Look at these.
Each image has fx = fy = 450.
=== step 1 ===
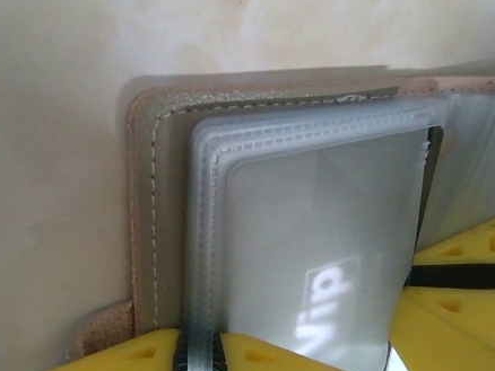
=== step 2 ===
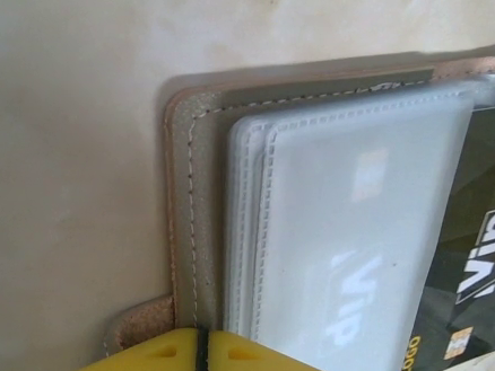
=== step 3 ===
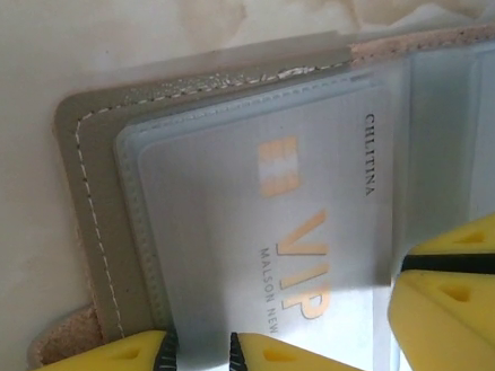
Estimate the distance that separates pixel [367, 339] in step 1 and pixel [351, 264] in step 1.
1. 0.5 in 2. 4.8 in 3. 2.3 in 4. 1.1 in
4.
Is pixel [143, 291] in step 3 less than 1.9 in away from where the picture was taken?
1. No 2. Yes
1.
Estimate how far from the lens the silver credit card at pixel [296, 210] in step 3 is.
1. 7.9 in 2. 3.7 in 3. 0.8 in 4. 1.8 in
2.
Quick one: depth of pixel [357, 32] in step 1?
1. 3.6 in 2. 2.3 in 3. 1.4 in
1.
